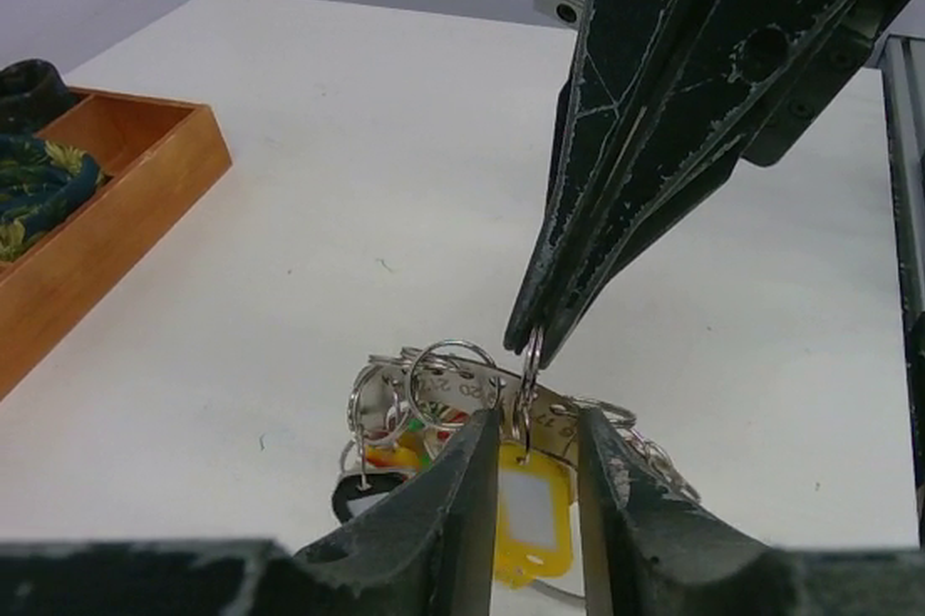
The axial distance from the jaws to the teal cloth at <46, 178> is 23.9 cm.
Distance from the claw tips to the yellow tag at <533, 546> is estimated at 3.8 cm.
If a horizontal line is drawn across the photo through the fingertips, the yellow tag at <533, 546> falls below it.
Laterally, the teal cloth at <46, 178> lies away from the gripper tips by 29.2 cm left.
